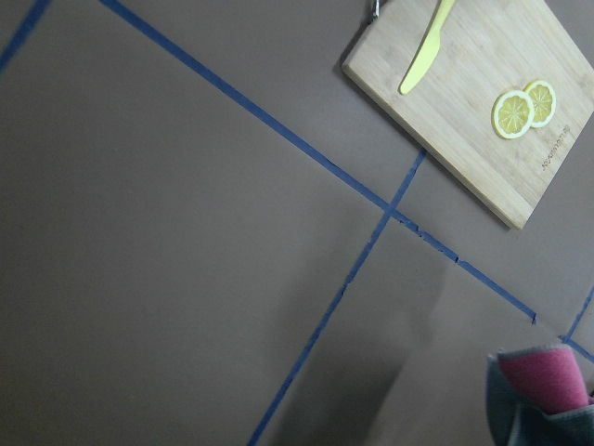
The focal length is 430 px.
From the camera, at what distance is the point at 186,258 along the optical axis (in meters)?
0.45

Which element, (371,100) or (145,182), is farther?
(371,100)

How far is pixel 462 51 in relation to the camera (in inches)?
19.88

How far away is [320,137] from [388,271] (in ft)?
0.61

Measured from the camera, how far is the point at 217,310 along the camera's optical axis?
46.6cm

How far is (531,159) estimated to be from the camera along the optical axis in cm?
56.8

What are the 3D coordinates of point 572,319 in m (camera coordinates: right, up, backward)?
(0.426, -0.145, -0.667)

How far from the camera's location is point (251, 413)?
1.635ft

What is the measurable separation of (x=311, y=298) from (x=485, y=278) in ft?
0.85

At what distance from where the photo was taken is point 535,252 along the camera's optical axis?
2.025 ft

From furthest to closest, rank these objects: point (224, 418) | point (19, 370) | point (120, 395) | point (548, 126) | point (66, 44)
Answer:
point (548, 126) → point (224, 418) → point (120, 395) → point (19, 370) → point (66, 44)

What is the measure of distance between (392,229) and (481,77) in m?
0.21

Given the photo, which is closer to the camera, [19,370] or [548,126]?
[19,370]

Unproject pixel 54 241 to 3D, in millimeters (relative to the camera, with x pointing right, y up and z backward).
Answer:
(-226, -14, -400)

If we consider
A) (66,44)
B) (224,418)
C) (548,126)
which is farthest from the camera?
(548,126)

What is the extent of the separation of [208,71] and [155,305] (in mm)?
241

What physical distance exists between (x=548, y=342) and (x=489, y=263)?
0.19m

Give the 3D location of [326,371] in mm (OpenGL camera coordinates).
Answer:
(35, -177, -526)

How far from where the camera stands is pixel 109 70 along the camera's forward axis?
39.4 cm

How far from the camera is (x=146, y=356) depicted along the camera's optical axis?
446 mm

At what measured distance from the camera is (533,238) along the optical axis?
2.006 feet

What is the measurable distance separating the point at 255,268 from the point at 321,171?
130mm

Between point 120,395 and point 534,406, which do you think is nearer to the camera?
point 534,406
